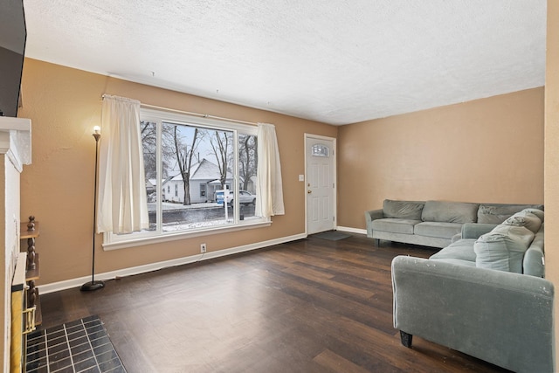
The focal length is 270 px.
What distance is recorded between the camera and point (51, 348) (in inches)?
74.6

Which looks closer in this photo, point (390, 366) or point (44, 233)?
point (390, 366)

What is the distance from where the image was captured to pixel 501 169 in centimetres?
425

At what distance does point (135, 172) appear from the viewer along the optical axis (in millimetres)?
3307

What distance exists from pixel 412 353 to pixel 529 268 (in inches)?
35.1

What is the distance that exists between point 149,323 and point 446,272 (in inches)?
90.8

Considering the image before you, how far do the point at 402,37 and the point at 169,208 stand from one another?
354cm

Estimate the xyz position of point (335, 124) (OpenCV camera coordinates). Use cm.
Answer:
(133, -146, 625)

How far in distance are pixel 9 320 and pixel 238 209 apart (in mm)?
3506

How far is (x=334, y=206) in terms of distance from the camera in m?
6.40

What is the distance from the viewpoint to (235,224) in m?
4.43

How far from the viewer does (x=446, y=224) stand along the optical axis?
430 centimetres

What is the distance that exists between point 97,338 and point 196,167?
2.58 meters

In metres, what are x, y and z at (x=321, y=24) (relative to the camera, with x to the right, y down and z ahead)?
(0.37, -1.40, 2.29)

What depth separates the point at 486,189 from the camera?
4.40 metres

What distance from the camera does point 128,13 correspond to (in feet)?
6.93

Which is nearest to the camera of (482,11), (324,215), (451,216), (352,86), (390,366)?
(390,366)

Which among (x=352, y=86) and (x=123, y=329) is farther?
(x=352, y=86)

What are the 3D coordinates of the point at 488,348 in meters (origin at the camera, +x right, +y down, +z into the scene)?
(1.21, 0.93, 1.53)

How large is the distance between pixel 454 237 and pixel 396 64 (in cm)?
234

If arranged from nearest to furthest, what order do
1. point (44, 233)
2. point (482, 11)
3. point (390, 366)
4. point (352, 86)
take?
1. point (390, 366)
2. point (482, 11)
3. point (44, 233)
4. point (352, 86)

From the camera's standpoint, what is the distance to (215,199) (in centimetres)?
439

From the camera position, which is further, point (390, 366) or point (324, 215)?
point (324, 215)
